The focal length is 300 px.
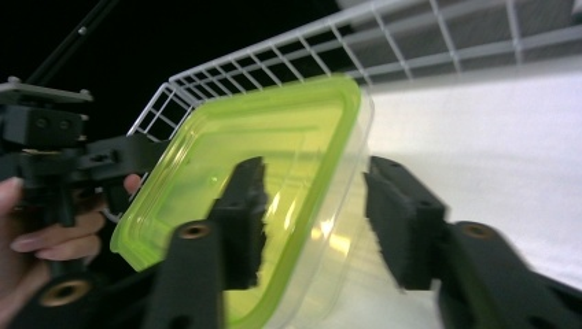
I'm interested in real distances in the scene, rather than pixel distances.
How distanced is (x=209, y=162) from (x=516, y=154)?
156 mm

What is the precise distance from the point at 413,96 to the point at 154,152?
17.5cm

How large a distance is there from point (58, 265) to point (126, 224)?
0.08 m

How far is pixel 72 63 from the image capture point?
0.91 m

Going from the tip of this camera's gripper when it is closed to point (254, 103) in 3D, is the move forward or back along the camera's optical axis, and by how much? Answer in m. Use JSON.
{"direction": "forward", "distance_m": 0.060}

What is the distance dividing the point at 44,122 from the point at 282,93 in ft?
0.66

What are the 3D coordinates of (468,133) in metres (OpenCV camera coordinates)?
(0.079, -0.014, 0.132)

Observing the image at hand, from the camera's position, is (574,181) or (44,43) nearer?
(574,181)

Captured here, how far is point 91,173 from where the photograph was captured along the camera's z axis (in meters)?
0.19

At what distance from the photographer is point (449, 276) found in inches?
2.58

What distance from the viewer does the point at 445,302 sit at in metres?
0.07

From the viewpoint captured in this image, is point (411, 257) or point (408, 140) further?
point (408, 140)

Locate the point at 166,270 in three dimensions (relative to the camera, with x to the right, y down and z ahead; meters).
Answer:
(-0.024, 0.020, 0.057)

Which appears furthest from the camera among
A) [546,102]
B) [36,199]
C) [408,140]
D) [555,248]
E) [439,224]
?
[36,199]

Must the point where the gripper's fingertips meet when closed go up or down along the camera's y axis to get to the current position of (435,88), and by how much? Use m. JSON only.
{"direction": "up", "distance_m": 0.047}

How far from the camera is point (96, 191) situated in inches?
8.88

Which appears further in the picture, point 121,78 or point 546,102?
point 121,78

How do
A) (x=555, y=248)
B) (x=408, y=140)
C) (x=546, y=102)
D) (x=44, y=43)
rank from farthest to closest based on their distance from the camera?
(x=44, y=43) > (x=408, y=140) > (x=546, y=102) > (x=555, y=248)

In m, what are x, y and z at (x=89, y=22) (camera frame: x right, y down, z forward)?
(-0.635, -0.449, 0.936)

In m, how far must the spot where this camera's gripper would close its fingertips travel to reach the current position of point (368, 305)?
0.06

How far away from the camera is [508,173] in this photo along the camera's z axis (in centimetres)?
11.3

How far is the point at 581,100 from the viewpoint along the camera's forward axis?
0.11 m

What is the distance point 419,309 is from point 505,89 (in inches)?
4.00

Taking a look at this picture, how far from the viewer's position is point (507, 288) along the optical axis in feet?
0.16

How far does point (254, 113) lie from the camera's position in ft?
0.58

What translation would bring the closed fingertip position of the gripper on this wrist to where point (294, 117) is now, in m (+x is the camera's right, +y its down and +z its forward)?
(-0.007, -0.031, 0.040)

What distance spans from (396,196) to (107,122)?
1.14 meters
